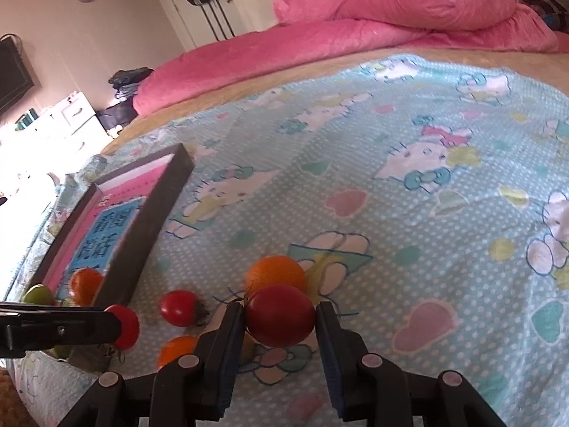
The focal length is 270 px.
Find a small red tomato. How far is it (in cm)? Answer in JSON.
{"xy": [280, 316], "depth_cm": 11.0}
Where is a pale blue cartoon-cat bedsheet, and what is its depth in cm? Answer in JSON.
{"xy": [461, 212], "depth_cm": 16.4}
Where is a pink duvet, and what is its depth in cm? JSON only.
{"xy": [344, 13], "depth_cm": 55.8}
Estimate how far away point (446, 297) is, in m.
0.131
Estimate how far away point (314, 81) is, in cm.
43.1
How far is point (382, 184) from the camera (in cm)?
21.4
